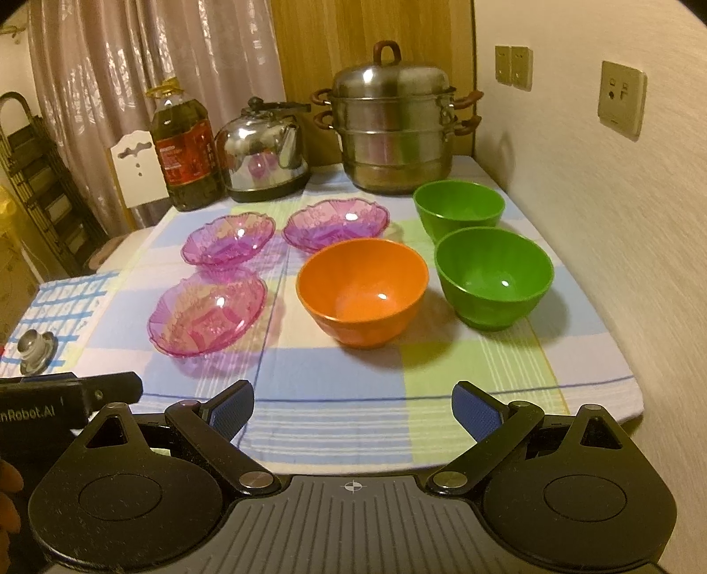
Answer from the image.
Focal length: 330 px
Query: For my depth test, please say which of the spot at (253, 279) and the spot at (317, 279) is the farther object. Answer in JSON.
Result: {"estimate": "spot at (253, 279)"}
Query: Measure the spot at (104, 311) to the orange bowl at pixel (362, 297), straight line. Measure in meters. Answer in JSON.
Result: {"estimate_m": 0.491}
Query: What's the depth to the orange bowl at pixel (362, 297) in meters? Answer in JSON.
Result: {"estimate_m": 0.433}
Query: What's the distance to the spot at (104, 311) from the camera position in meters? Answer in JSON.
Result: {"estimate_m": 0.503}
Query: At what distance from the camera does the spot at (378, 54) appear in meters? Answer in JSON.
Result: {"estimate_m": 0.517}
